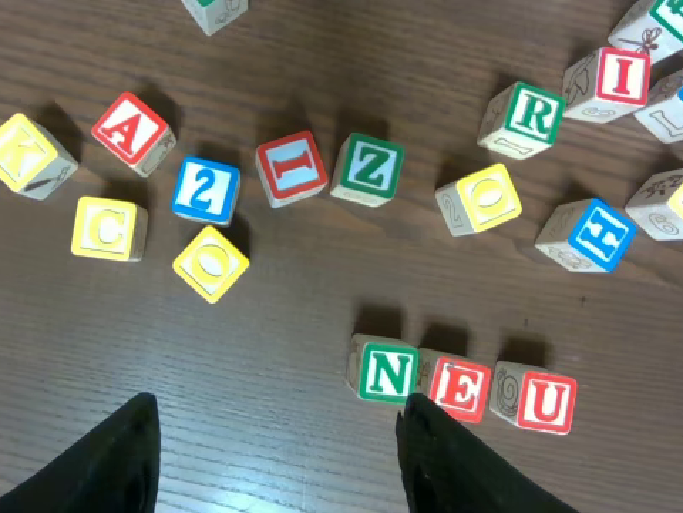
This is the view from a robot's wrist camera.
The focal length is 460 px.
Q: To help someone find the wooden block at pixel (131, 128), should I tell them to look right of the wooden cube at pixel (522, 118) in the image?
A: No.
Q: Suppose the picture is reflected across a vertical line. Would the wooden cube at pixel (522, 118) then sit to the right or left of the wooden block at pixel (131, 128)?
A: Left.
